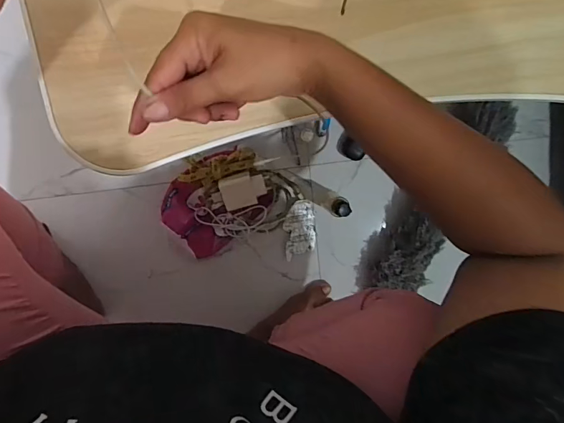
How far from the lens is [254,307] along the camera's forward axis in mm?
679

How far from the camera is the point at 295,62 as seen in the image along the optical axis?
0.25m

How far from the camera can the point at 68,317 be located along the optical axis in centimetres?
38.9

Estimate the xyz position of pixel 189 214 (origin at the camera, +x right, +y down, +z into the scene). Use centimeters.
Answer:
(-14.0, 0.5, 59.8)

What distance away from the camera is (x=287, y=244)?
26.10 inches

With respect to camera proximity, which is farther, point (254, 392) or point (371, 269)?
point (371, 269)

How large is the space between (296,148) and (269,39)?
39.0 cm

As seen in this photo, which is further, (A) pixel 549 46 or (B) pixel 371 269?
(B) pixel 371 269

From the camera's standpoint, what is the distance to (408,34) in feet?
1.29

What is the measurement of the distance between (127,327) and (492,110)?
1.857 feet

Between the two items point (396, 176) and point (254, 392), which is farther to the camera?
point (396, 176)

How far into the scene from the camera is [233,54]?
0.805 ft

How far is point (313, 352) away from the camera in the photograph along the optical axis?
359 mm

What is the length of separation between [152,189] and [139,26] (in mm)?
303

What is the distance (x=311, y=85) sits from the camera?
0.871ft

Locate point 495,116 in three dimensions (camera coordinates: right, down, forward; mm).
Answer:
(306, -137, 589)

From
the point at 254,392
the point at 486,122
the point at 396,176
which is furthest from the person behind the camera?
the point at 486,122

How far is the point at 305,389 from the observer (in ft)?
0.94

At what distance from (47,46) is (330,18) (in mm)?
262

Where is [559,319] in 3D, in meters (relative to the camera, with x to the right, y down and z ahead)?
(0.174, 0.068, 0.259)

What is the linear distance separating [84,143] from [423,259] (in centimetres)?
49.5

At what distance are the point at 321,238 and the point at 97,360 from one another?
45.6 centimetres

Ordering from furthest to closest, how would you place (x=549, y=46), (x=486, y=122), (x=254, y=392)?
1. (x=486, y=122)
2. (x=549, y=46)
3. (x=254, y=392)
